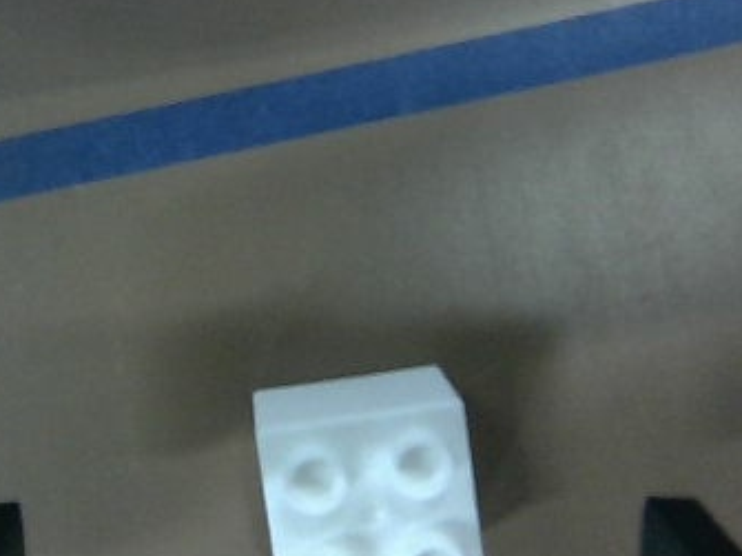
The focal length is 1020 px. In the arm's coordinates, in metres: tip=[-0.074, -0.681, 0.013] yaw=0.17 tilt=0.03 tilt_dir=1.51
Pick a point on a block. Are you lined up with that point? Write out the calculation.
Block: pixel (368, 521)
Going straight down, the gripper lands at: (337, 517)
Offset right in the picture ~ 0.004 m
Offset up in the picture ~ 0.001 m
Picture right, in the arm's axes = (cos(yaw), sin(yaw)) = (cos(0.17), sin(0.17)) = (0.986, 0.169)
Picture up, in the arm's axes = (-sin(yaw), cos(yaw)) = (-0.169, 0.986)
Move = offset right * picture right + offset up * picture up = 0.004 * (0.986, 0.169) + 0.001 * (-0.169, 0.986) = (0.004, 0.002) m
Target = tip + move = (-0.074, -0.681) + (0.004, 0.002) = (-0.070, -0.679) m
Length of the move = sqrt(0.004**2 + 0.002**2) = 0.004 m
Lined up (within 0.02 m)? 0.004 < 0.02, so yes
